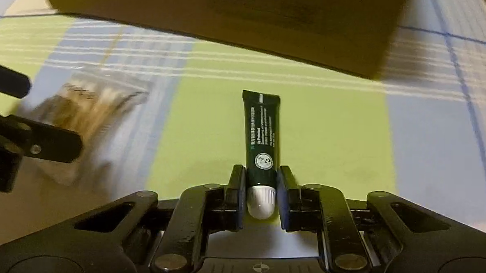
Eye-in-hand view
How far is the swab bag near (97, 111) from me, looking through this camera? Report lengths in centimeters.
17.9 cm
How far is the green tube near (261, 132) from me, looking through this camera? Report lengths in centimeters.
17.7 cm
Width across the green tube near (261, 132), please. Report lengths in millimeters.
18 mm
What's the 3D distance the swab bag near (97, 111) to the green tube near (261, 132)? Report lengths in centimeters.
10.7 cm
